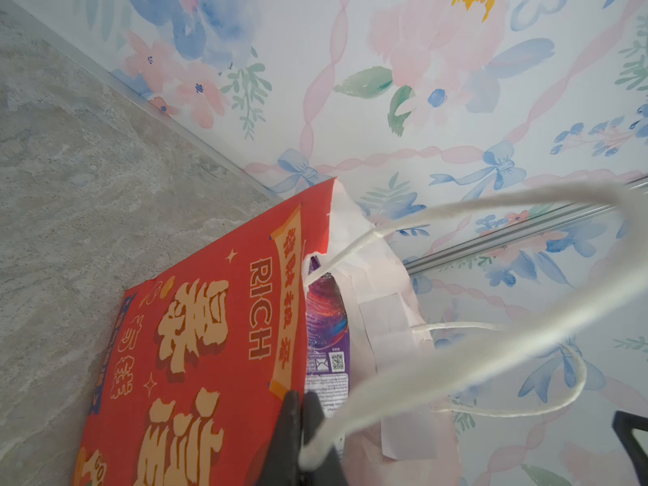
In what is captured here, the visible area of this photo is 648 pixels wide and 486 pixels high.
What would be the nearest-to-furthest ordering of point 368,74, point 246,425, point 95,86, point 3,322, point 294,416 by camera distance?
point 294,416, point 246,425, point 3,322, point 95,86, point 368,74

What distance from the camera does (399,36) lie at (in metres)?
0.39

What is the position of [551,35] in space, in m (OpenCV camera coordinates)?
(0.317, -0.273, 0.414)

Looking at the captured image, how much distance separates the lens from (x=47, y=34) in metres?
0.31

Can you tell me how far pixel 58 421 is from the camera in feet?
0.68

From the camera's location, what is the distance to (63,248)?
25.0 cm

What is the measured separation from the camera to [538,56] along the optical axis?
43.4 centimetres

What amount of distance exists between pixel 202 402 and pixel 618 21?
0.65m

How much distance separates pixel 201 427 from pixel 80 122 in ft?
1.19

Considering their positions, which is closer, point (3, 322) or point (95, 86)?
point (3, 322)

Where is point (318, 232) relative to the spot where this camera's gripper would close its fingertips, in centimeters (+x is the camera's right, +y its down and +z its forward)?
(0.4, -5.8, 4.1)

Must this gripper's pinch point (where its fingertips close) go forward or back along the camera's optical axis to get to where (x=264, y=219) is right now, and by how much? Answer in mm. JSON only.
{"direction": "forward", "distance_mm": 70}

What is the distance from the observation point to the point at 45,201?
0.823 ft

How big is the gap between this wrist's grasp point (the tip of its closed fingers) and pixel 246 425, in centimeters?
3.2

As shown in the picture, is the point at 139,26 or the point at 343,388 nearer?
the point at 343,388

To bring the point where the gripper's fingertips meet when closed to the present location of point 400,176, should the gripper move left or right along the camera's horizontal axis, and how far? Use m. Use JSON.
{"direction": "right", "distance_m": 0.171}

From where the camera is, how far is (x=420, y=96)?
465 millimetres

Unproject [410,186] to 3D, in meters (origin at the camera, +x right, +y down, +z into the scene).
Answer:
(0.193, -0.119, 0.633)

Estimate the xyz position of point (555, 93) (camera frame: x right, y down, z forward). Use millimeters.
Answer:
(382, -232, 487)

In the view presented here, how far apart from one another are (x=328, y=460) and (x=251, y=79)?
458 millimetres

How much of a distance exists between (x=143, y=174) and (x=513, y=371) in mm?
849

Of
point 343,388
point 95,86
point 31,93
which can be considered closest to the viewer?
point 343,388

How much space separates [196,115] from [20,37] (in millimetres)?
202

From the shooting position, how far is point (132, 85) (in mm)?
388

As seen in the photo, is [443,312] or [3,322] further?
[443,312]

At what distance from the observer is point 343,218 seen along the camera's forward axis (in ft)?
0.61

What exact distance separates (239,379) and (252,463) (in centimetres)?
3.1
